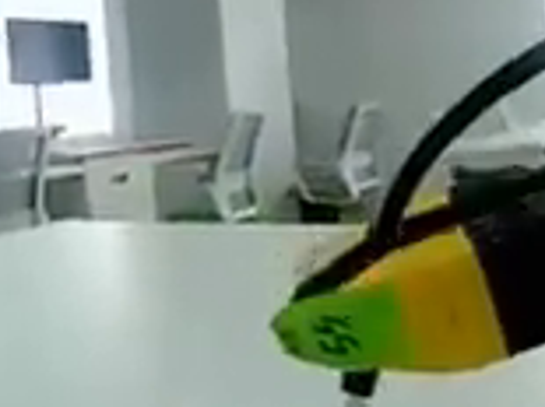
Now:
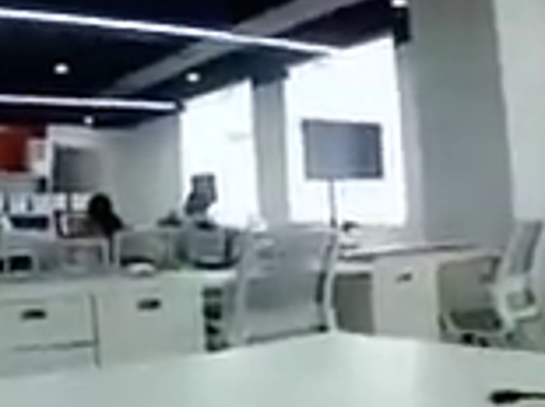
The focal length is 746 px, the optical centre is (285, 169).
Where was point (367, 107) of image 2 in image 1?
[74, 8]
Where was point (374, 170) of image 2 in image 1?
[82, 71]
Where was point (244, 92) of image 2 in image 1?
out of view
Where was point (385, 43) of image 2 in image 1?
out of view
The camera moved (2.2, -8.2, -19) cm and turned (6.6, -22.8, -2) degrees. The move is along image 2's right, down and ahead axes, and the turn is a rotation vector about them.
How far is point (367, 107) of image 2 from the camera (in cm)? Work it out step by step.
Match in image 1: (74, 8)
Lens distortion: too large to triangulate
Estimated depth ≈ 611.5 cm
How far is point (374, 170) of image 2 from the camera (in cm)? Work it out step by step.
Match in image 1: (82, 71)
Lens distortion: too large to triangulate
Estimated depth ≈ 428.4 cm
